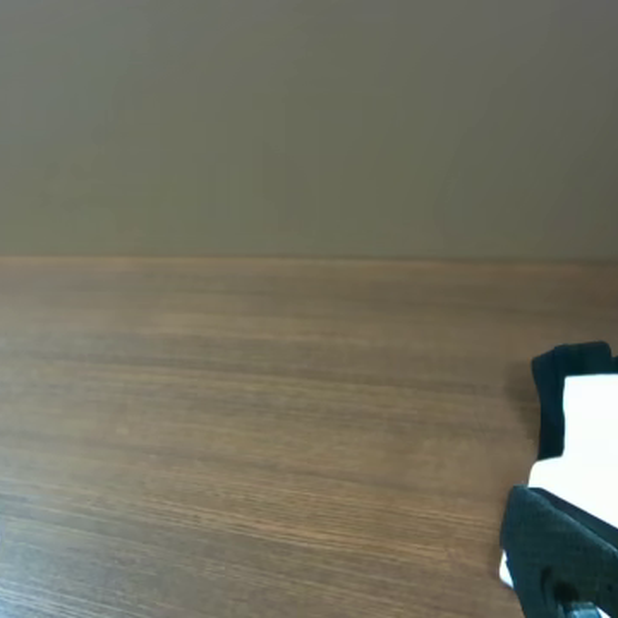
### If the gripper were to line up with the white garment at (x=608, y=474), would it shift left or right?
Right

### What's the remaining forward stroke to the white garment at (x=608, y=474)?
152 millimetres

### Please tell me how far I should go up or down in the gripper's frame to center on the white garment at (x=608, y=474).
Down: 125 millimetres

